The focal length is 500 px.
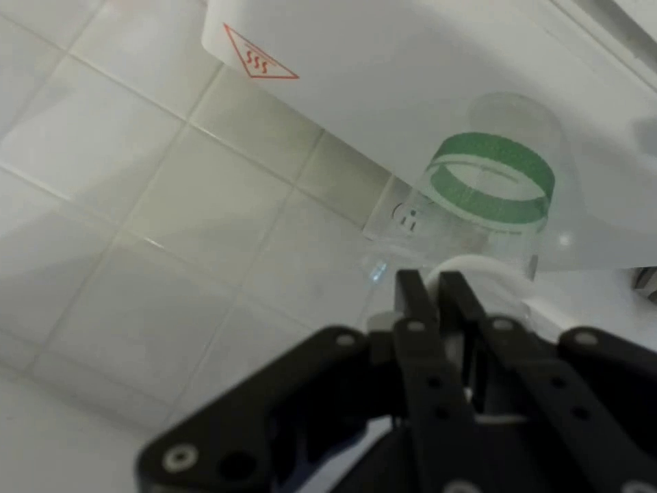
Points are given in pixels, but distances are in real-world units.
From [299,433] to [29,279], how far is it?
0.384 meters

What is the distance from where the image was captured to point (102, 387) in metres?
0.413

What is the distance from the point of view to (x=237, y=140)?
466 mm

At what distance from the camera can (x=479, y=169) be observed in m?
0.237

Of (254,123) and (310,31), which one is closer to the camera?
(310,31)

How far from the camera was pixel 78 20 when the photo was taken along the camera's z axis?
44.1cm

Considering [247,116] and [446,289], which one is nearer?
[446,289]

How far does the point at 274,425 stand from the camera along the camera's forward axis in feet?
0.311

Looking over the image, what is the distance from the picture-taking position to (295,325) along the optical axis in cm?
46.0

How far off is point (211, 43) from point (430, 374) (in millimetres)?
320

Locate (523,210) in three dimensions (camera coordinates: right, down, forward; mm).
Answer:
(93, -17, 237)

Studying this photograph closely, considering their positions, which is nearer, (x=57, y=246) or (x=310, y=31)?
(x=310, y=31)

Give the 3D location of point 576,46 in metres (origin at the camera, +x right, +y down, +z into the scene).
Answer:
(0.104, -0.084, 0.208)

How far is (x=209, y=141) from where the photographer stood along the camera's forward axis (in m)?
0.459

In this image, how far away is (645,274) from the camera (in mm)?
558

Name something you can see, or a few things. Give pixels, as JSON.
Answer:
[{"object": "green band", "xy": [495, 179]}]

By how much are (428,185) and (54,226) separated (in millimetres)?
318

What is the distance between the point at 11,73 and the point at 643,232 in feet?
1.609
